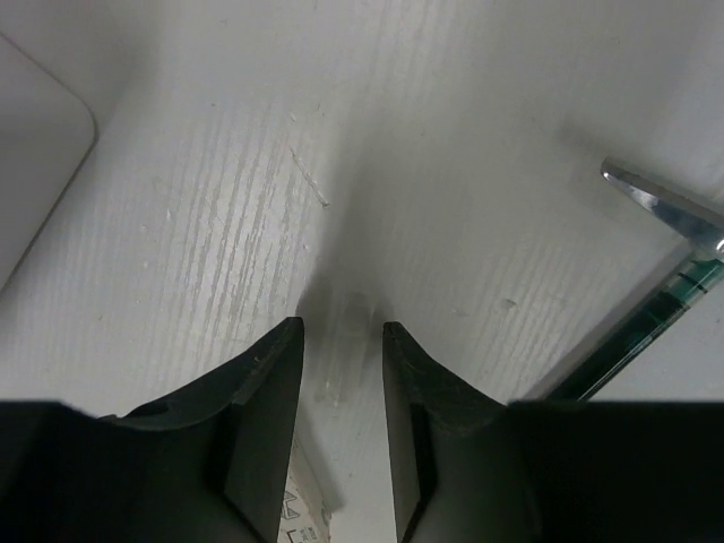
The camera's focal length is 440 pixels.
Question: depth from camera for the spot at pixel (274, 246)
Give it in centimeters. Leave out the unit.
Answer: 14.3

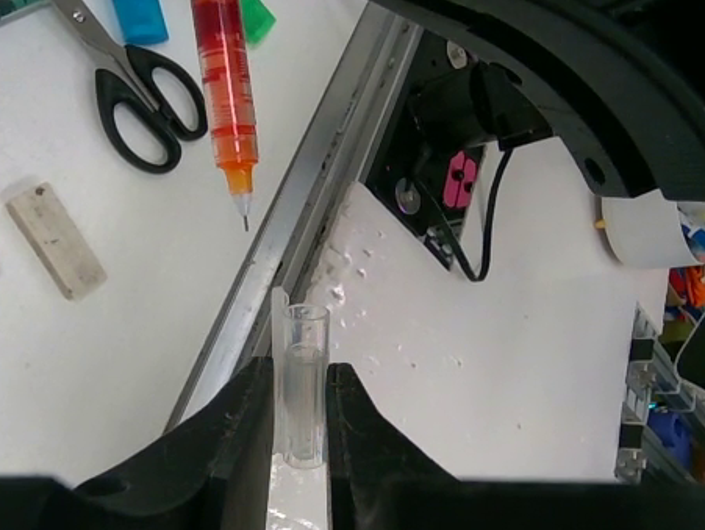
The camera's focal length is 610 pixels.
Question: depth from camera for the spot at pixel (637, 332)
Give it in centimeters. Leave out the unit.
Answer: 79.8

